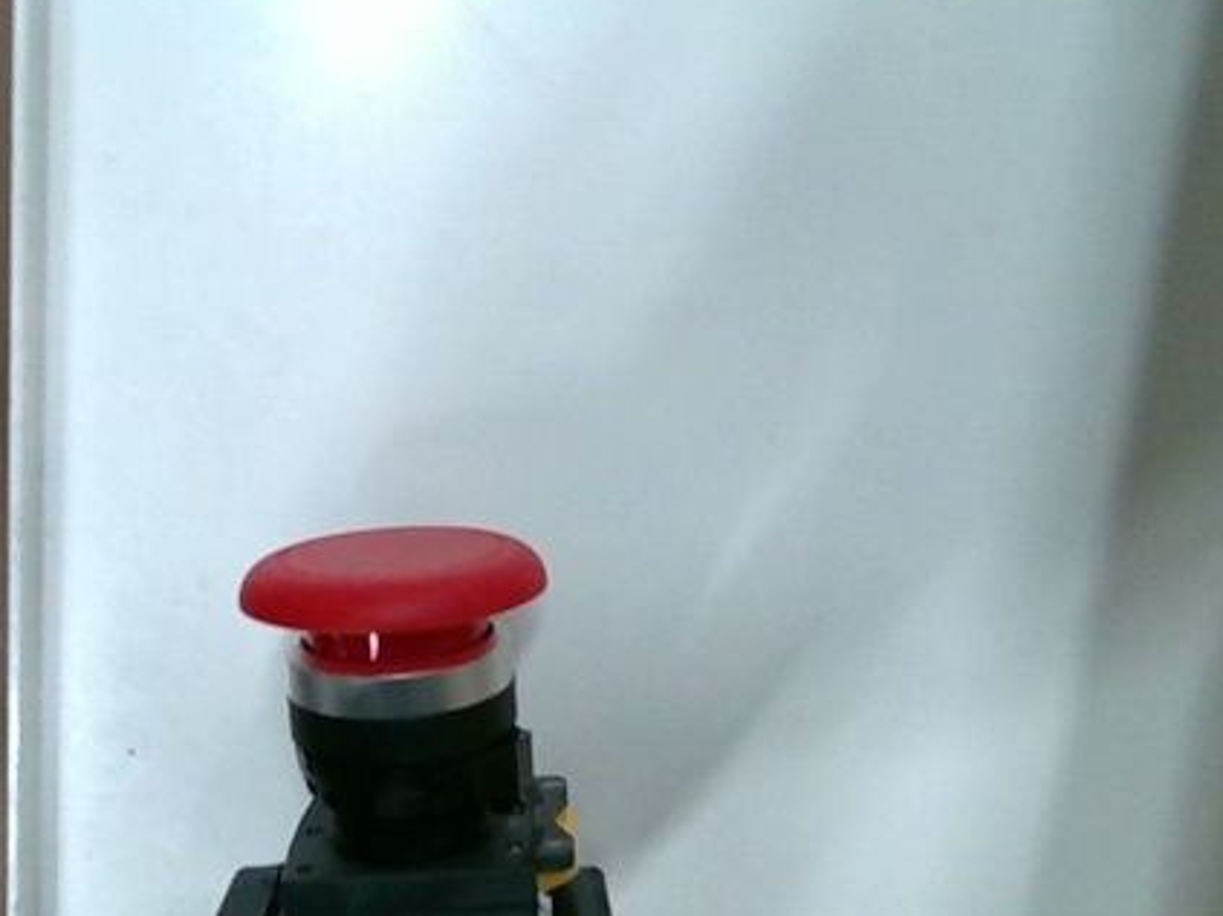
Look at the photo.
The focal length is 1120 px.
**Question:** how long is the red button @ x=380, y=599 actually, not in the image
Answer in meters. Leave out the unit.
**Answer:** 0.038

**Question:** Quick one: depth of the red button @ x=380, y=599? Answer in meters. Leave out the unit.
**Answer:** 0.135

